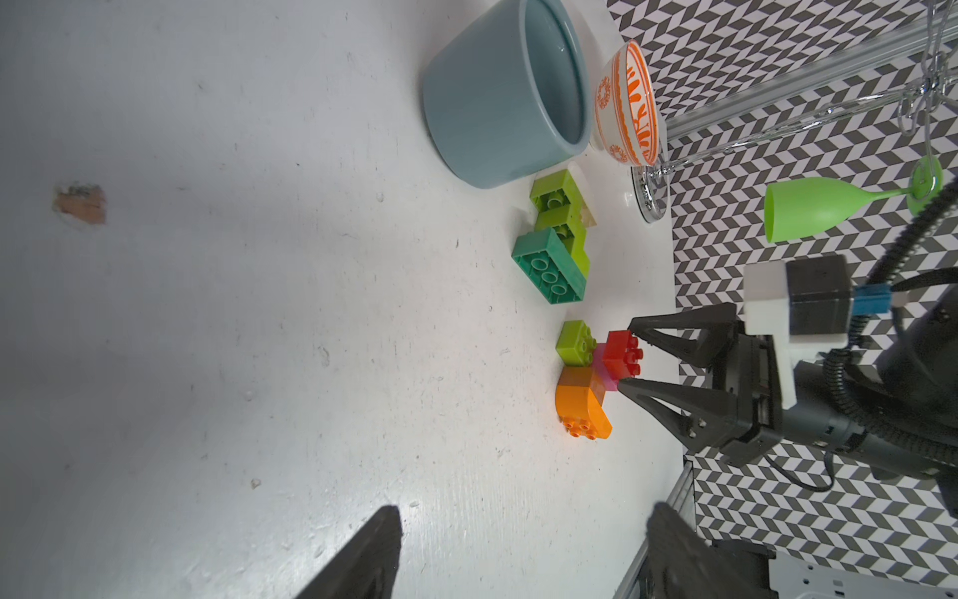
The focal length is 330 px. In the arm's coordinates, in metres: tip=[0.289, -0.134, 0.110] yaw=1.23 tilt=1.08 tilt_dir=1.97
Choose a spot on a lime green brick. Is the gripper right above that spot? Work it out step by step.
Lime green brick: pixel (577, 344)
Where the gripper would land: (343, 464)
Gap right in the picture ≈ 0.193 m
Gap up in the picture ≈ 0.065 m
Picture right, in the arm's axes = (cos(yaw), sin(yaw)) = (cos(1.23), sin(1.23)) = (0.334, 0.942)
Picture up, in the arm's axes = (-sin(yaw), cos(yaw)) = (-0.942, 0.334)
Move = gap right × picture right + gap up × picture up = 0.193 × (0.334, 0.942) + 0.065 × (-0.942, 0.334) = (0.003, 0.204) m
Target = tip + move = (0.289, -0.134) + (0.003, 0.204) = (0.292, 0.070) m
Distance to move = √(0.003² + 0.204²) = 0.204 m
Lined up (within 0.02 m)? 0.204 ≥ 0.02, so no
